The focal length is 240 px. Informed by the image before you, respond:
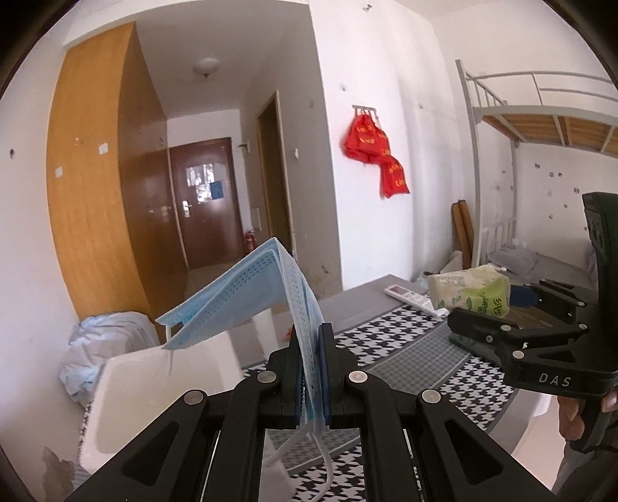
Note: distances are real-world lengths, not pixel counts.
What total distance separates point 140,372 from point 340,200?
1.392 meters

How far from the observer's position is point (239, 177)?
3486mm

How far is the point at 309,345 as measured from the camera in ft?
0.321

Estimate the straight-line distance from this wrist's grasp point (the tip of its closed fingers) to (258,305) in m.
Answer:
0.040

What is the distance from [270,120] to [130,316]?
2.330 m

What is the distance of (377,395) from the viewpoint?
0.067 metres

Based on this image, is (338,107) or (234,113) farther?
(234,113)

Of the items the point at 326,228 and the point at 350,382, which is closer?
the point at 350,382

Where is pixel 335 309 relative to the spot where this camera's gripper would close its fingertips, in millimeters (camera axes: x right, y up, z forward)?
(65, -69, 469)

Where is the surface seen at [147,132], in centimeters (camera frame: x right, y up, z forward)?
(-150.5, 126.0, 154.1)

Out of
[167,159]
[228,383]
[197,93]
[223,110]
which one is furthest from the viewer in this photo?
[223,110]

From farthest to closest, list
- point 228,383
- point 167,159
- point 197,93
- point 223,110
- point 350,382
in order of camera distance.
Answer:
1. point 223,110
2. point 167,159
3. point 197,93
4. point 228,383
5. point 350,382

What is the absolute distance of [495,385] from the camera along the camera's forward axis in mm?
270

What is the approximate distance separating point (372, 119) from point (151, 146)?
2041 mm

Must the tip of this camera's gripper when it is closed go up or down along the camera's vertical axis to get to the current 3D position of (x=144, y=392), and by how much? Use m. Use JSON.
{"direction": "down", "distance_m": 0.123}

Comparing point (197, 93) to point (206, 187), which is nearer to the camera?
point (197, 93)

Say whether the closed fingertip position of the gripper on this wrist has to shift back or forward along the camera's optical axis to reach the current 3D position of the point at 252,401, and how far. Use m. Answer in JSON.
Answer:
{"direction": "back", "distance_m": 0.067}

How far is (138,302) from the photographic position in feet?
3.732

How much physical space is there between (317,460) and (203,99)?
3.706 meters

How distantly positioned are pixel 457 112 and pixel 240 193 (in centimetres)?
325.3

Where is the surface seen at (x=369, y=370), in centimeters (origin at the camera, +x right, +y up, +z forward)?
(10.4, -17.9, 38.2)

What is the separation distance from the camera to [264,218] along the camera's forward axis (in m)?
2.999

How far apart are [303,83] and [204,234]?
281.6 cm

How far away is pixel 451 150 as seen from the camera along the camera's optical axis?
70.94 inches

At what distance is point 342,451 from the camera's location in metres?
0.241

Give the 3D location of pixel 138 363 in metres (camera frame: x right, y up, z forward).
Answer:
(-0.207, -0.115, 0.214)

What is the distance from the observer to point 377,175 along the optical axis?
1499 millimetres
